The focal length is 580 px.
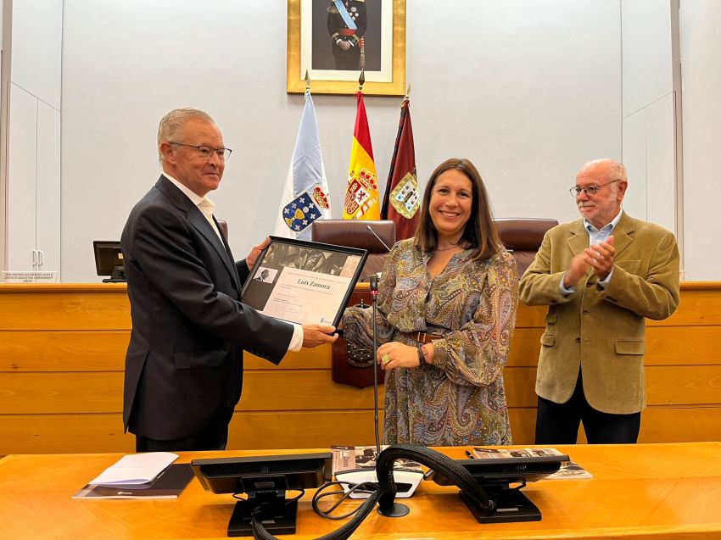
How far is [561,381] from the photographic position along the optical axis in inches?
80.7

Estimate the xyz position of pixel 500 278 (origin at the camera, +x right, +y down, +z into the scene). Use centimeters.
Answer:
(40, 2, 165)

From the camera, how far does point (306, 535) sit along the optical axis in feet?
3.02

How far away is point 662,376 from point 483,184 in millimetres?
1364

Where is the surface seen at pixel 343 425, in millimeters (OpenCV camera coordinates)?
(-72, 641, 2385)

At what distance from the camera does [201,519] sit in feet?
3.23

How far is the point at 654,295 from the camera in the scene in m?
1.95

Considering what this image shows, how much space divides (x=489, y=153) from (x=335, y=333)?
12.4 feet

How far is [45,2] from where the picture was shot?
15.0 feet

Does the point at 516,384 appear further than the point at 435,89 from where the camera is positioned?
No

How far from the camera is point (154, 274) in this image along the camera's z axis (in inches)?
62.7

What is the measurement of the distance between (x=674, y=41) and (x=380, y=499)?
4.50 m

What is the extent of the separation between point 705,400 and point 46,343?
2.77m

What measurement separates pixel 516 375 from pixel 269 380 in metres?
1.04

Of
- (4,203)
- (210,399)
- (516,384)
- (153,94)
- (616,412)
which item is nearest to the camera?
(210,399)

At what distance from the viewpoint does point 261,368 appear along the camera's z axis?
7.84ft

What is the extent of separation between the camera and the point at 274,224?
503 cm

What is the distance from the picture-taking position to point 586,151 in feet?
16.8

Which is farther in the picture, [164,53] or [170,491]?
[164,53]

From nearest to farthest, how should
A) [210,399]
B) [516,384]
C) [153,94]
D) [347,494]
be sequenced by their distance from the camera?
[347,494]
[210,399]
[516,384]
[153,94]

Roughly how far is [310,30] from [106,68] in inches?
68.4

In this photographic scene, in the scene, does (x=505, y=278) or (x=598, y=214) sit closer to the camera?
(x=505, y=278)

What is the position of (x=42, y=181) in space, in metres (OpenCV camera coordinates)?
(-2.50, -0.70, 4.55)
